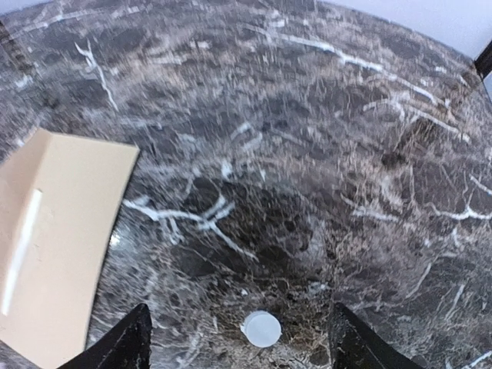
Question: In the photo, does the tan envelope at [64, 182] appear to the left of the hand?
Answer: Yep

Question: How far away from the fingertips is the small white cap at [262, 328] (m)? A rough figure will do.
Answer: 0.08 m

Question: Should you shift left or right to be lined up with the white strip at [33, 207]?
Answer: Left

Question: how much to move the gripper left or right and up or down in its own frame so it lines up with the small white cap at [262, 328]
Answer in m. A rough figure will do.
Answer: 0.01 m right; 0.06 m down

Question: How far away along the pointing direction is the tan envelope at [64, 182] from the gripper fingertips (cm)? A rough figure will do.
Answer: 13 cm

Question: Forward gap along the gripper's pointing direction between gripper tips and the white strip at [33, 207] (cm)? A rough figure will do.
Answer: 11 cm

